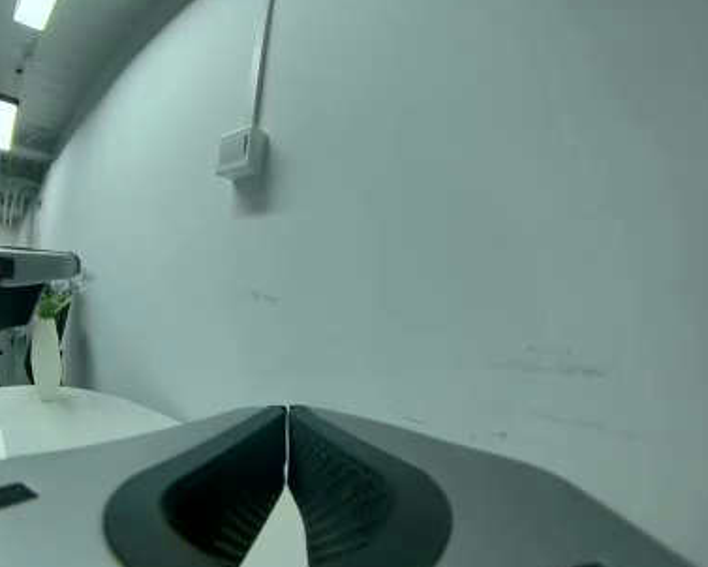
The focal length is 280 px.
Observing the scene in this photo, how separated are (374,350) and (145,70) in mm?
1342

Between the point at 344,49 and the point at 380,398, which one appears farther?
the point at 344,49

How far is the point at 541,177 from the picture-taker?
0.28 meters

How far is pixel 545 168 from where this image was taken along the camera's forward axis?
282 millimetres

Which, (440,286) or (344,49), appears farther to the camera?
(344,49)

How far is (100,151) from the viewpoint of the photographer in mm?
934

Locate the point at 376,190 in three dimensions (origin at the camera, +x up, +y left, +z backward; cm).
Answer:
(12.2, -3.2, -36.8)

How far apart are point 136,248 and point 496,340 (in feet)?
2.83

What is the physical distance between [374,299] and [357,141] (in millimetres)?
222

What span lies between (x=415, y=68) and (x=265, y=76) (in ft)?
1.01

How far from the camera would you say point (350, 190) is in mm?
384

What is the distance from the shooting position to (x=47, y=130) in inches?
69.67

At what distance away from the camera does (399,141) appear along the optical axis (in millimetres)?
356

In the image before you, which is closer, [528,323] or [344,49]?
[528,323]

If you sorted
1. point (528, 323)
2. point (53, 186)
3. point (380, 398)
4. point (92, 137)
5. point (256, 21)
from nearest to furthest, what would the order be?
point (528, 323) → point (380, 398) → point (256, 21) → point (92, 137) → point (53, 186)

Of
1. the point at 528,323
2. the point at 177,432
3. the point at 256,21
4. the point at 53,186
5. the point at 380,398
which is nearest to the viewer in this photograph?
the point at 177,432

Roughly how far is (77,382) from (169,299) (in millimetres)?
1043

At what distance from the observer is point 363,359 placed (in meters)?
0.37

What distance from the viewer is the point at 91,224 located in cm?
89.8

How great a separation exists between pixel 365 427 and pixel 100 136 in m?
1.72

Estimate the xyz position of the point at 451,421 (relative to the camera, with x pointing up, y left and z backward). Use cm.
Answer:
(-15.9, -11.7, -31.6)

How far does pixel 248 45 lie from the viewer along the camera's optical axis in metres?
0.50

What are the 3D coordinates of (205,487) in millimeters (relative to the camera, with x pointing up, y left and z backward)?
(-56, 37, -60)
